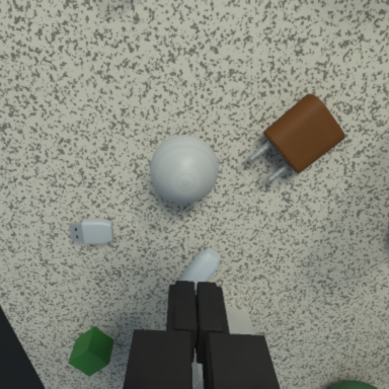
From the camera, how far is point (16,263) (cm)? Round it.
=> 21 centimetres
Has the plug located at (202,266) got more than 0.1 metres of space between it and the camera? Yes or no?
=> yes
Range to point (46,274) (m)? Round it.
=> 0.22 metres
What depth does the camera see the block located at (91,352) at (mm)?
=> 224 millimetres
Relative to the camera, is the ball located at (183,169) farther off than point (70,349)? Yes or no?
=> no
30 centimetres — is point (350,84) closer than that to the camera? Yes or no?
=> yes
